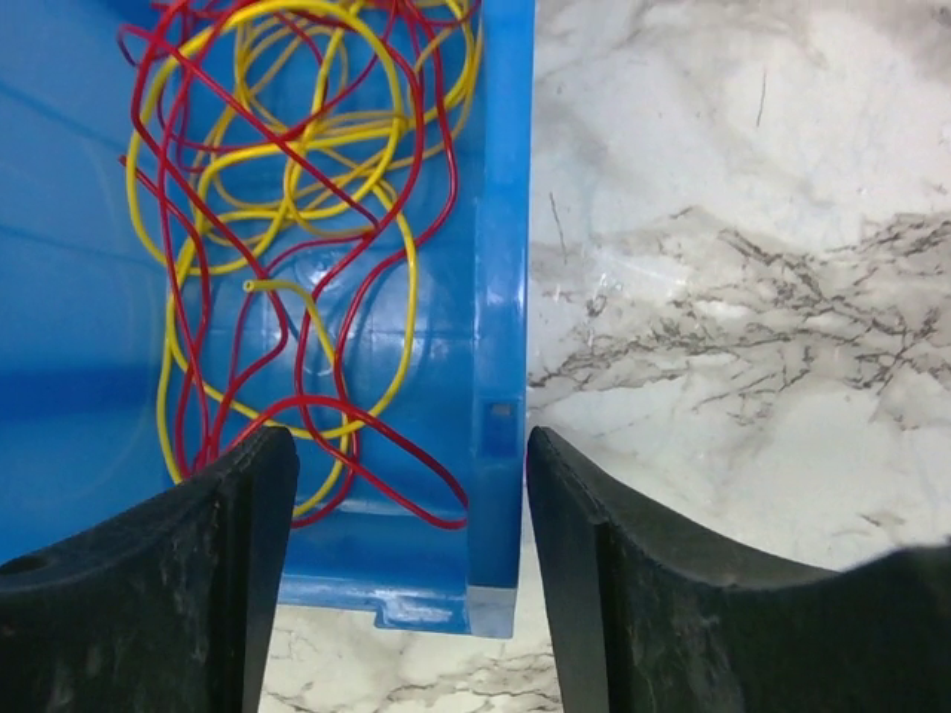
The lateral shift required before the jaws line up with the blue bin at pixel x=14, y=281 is 4.3 inches left.
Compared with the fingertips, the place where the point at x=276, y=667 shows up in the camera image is lower.
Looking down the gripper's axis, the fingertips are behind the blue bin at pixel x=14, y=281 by 1.9 inches.
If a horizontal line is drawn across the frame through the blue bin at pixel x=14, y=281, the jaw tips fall below it.
